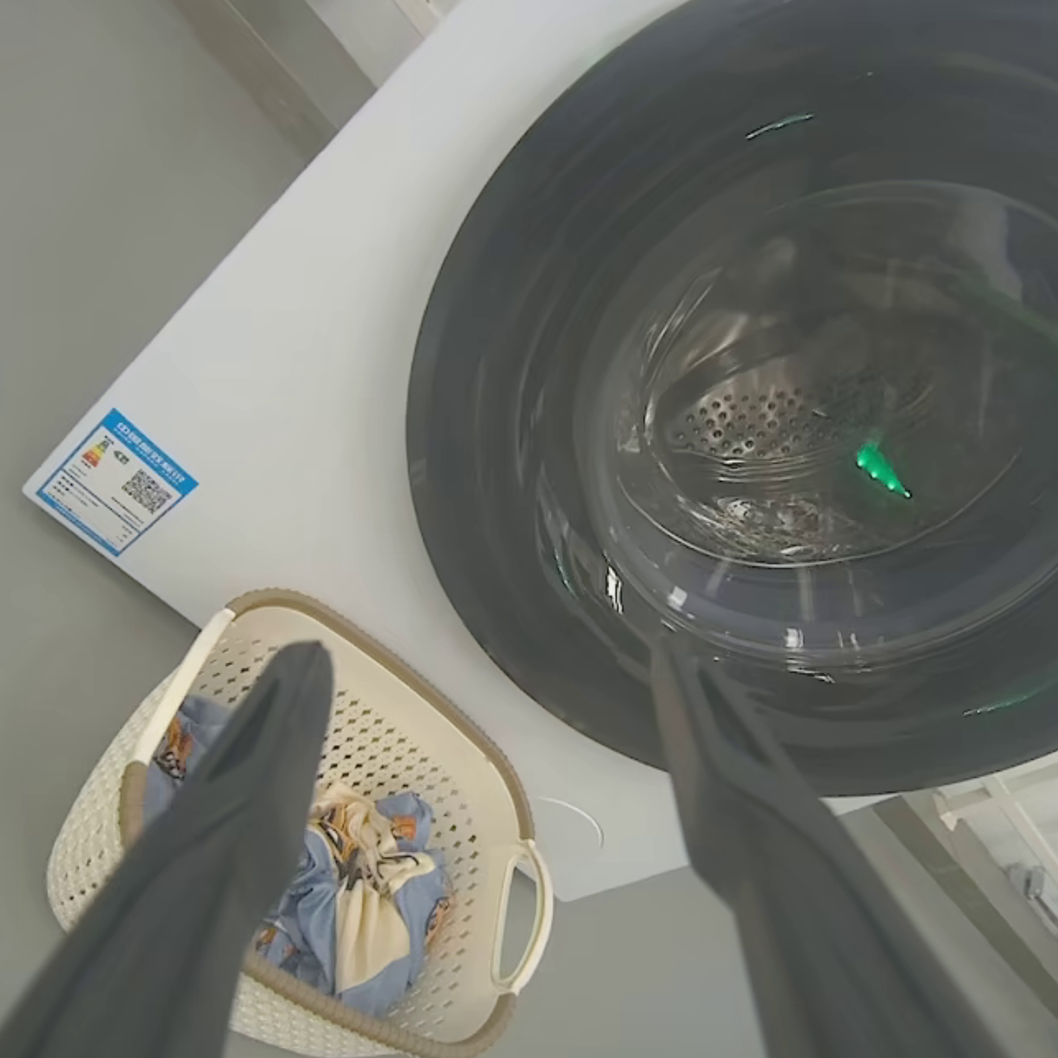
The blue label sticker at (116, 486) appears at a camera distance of 52 centimeters.
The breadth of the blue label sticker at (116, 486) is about 6 centimeters.
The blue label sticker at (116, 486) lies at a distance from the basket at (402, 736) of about 26 centimeters.
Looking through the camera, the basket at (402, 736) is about 60 centimeters away.
